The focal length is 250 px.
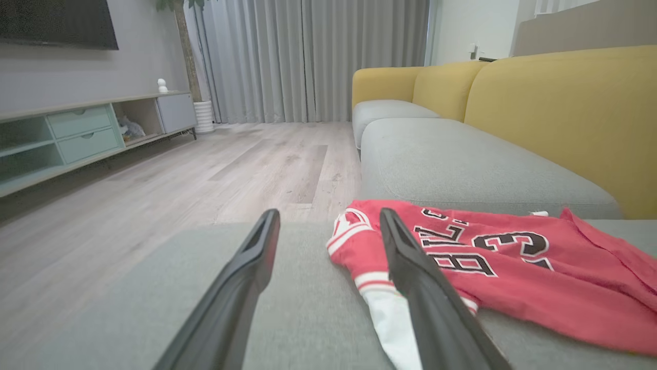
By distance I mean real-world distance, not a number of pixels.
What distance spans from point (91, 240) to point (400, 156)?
128.1cm

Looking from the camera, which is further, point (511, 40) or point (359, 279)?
point (511, 40)

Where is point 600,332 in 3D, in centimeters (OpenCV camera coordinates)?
(22.3, 11.2, 19.3)

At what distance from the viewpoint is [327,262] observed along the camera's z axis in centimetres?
31.4

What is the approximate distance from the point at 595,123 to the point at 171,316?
3.472ft

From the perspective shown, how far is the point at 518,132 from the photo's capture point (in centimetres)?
100.4

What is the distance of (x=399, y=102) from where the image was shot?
2254 mm

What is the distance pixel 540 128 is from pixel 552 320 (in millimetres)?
954

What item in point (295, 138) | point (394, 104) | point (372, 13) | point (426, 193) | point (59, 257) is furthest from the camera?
point (372, 13)

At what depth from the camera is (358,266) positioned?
25.0cm

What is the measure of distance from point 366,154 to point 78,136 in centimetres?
173.3

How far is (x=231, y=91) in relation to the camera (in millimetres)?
3437

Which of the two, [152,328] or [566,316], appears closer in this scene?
[566,316]

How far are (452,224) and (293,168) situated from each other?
1.50 metres

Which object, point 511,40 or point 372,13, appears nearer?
point 511,40

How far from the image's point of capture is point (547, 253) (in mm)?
284

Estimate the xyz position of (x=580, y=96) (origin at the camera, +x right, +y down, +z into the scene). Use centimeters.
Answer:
(76.0, -30.3, 72.4)

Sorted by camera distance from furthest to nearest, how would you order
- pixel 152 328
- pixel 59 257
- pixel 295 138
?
pixel 295 138
pixel 59 257
pixel 152 328

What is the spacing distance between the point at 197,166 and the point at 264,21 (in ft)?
7.64

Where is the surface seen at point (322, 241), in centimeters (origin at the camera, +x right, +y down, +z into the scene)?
(-1.0, 6.4, 36.2)

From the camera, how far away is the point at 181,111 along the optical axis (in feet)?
7.87

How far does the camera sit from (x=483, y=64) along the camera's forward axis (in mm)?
1408

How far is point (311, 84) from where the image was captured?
3.37 m
